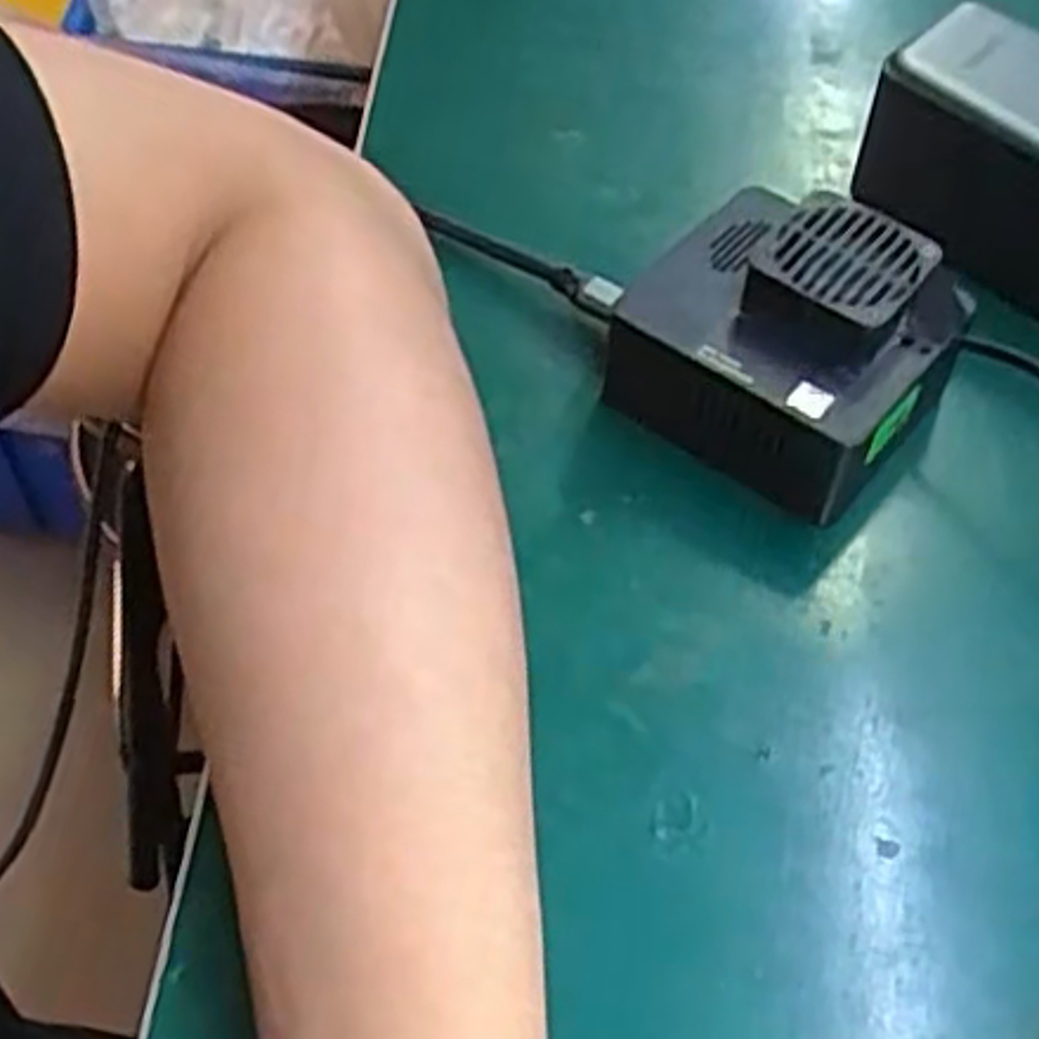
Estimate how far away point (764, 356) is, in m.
0.338
